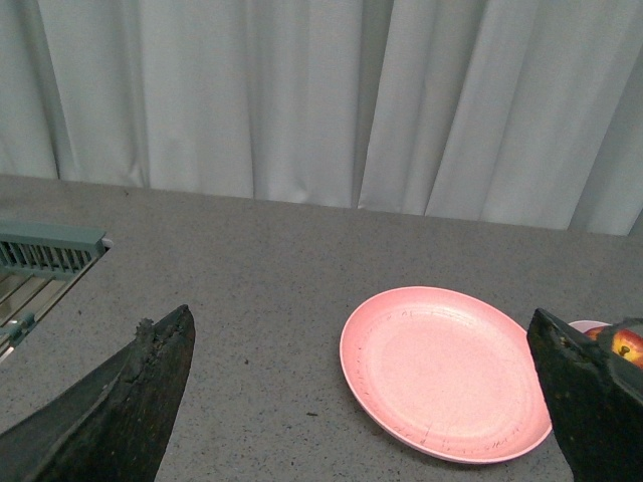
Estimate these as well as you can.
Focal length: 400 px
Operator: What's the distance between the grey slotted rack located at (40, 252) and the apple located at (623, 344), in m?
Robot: About 0.81 metres.
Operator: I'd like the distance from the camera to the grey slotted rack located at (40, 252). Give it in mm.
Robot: Close to 651 millimetres.
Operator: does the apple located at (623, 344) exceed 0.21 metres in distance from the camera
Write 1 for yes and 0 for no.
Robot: 1
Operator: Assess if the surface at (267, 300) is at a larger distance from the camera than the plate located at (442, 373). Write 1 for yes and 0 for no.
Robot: 1
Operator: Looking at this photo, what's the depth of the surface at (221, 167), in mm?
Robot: Somewhere near 744 millimetres.
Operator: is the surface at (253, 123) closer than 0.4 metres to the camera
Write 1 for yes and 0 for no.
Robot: 0
